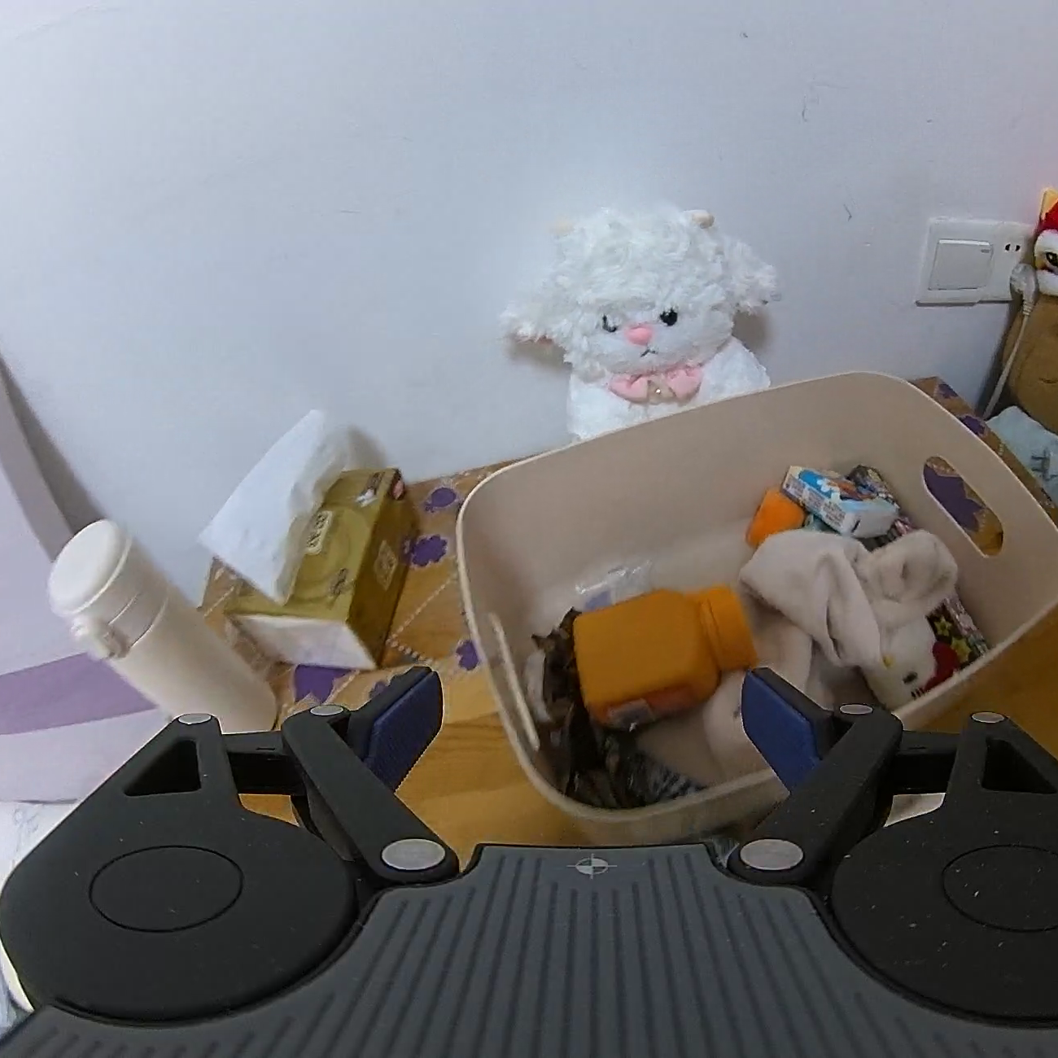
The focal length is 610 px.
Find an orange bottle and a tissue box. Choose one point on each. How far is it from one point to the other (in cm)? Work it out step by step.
Orange bottle: pixel (656, 655), depth: about 26.6 cm
Tissue box: pixel (334, 618), depth: about 34.2 cm
Gap in the image plane: about 18.2 cm
Depth gap = 34.2 - 26.6 = 7.6 cm
Distance = sqrt(gap in the image plane^2 + depth gap^2) = sqrt(18.2^2 + 7.6^2) = 19.7 cm
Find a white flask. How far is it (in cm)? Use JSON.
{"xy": [131, 618], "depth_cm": 24.3}
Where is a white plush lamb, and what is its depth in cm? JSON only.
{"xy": [642, 295], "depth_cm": 31.6}
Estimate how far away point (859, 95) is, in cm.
32.2
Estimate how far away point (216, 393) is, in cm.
39.6
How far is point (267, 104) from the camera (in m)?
0.262
